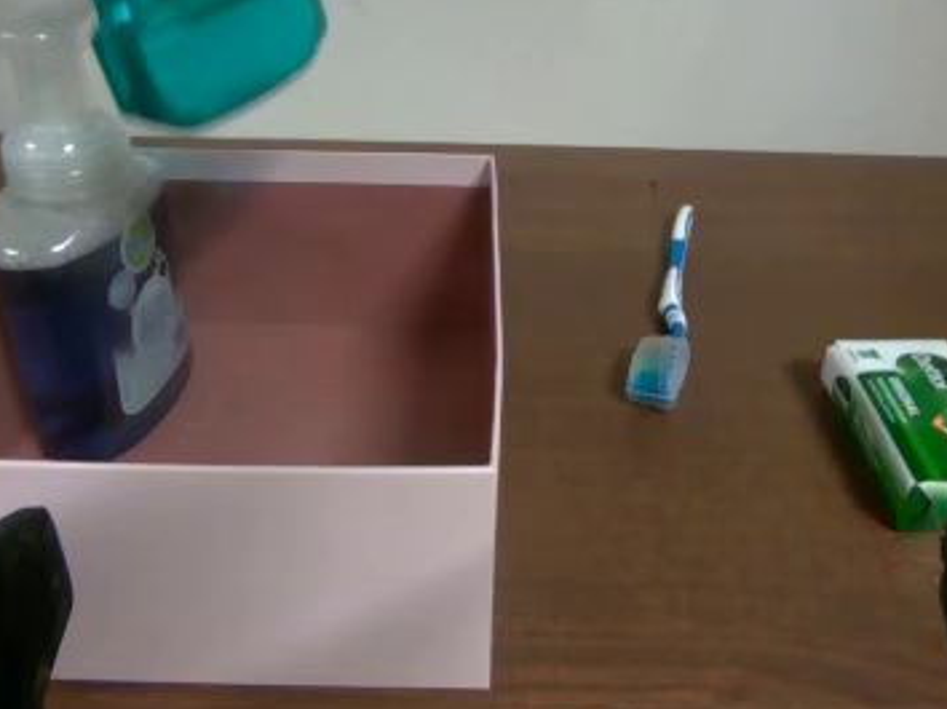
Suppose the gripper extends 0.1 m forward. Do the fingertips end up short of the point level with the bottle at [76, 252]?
Yes
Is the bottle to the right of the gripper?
No
